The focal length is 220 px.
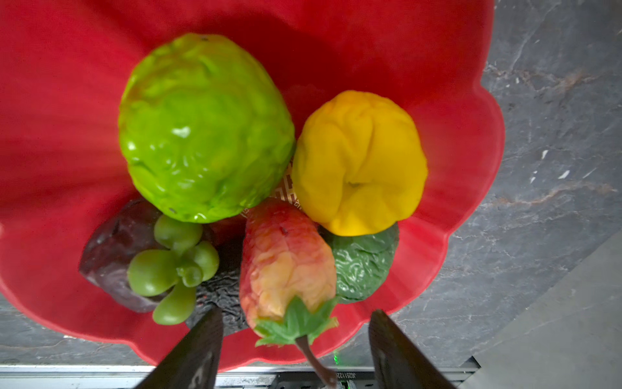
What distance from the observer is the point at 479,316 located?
0.324 m

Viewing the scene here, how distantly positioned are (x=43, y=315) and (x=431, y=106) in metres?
0.224

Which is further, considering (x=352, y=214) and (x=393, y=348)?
(x=352, y=214)

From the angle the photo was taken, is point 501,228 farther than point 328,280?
Yes

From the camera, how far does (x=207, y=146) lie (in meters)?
0.068

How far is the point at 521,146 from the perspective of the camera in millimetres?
188

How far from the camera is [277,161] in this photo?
8.8 centimetres

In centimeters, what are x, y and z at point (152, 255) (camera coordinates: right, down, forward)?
(-6.5, 2.5, 9.7)

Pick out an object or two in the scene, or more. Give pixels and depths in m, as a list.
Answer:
- red plate [51,135]: 0.093 m
- yellow lemon [360,161]: 0.087 m
- red strawberry [286,262]: 0.088 m
- bumpy lime-green fruit [205,131]: 0.067 m

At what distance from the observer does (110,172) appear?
118mm

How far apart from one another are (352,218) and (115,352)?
26.4 cm

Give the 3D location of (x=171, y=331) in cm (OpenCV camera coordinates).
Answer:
(-8.9, 9.1, 15.4)

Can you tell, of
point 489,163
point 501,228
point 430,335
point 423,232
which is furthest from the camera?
point 430,335

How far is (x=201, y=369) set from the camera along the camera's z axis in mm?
72

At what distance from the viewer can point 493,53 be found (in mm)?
146

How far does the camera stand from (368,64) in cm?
11.6

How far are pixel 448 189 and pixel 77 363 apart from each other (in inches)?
13.80

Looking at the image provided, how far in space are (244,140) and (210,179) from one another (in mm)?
16
